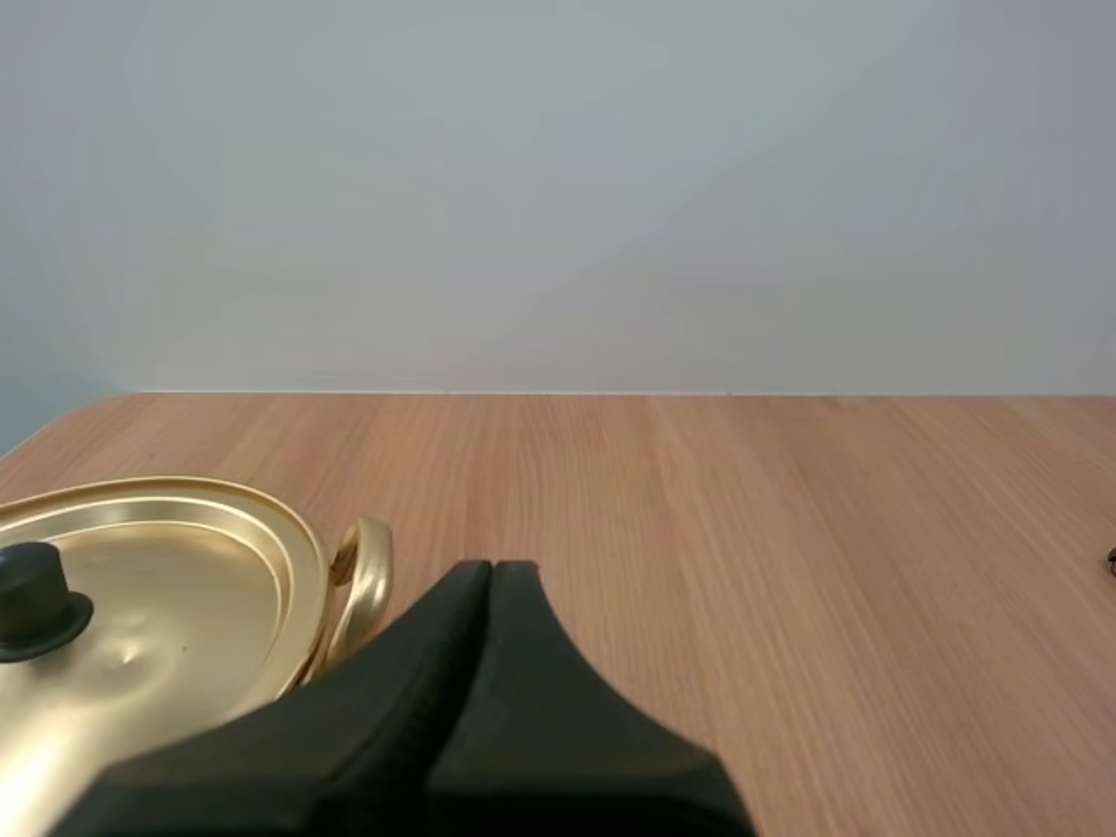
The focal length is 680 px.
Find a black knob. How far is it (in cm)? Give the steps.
Location: (37, 598)
Opposite edges: (47, 543), (47, 653)
Span in pixels = 653 − 543 = 110 px
Real span ≈ 3.2 cm
Distance = focal length × real span ÷ span in pixels = 680 × 3.2 ÷ 110 = 19.8 cm
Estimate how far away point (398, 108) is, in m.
0.403
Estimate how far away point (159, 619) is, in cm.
21.6
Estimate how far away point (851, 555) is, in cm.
34.6
